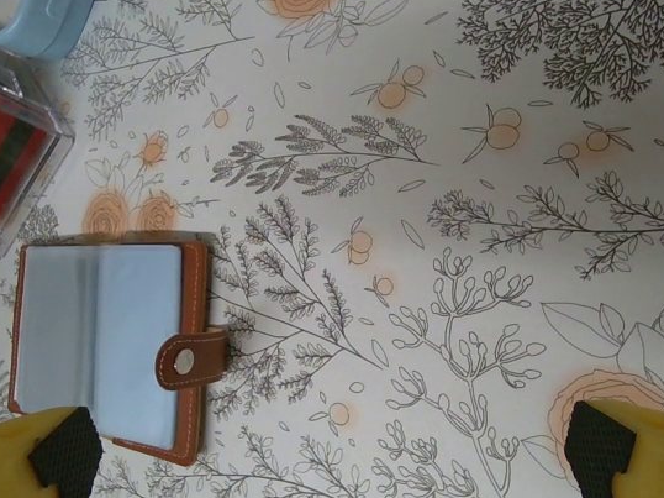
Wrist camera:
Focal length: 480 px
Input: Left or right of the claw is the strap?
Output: left
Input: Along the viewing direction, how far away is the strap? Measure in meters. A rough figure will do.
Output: 0.20
